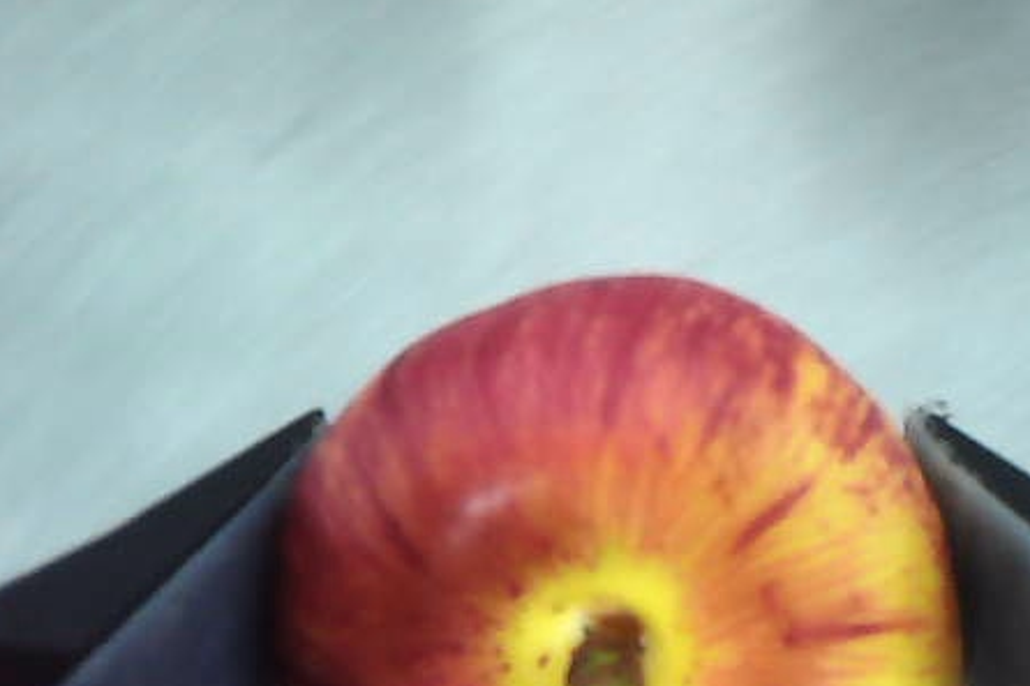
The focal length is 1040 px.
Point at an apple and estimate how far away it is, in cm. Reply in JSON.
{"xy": [615, 493], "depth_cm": 9.3}
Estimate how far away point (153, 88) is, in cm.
30.7
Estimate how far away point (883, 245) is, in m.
0.286
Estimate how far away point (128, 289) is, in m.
0.314
